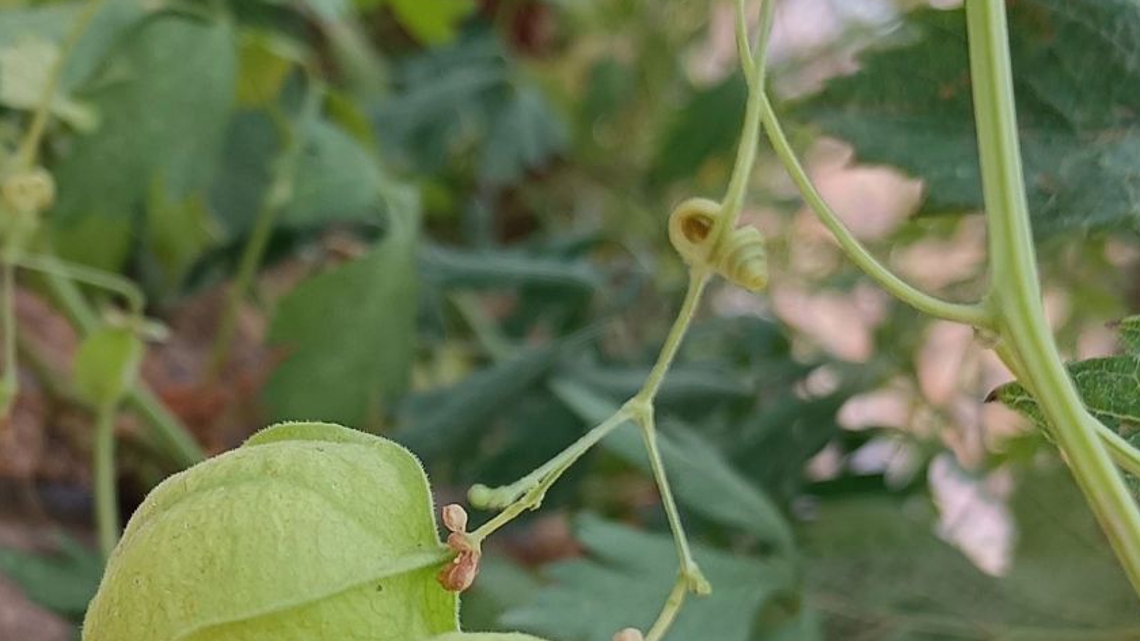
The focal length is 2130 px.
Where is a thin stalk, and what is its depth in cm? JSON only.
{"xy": [763, 31], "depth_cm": 16.5}
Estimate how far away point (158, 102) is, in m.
0.248
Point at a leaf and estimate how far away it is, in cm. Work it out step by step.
Pixel: (643, 595)
Edges: (519, 605), (782, 591)
Span in pixels = sqrt((782 - 519)^2 + (605 - 591)^2) = 263 px
Real span: about 2.8 cm
Distance from the camera = focal length * real span / span in pixels = 2130 * 2.8 / 263 = 22.7 cm
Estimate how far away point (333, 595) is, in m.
0.150
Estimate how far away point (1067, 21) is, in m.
0.203
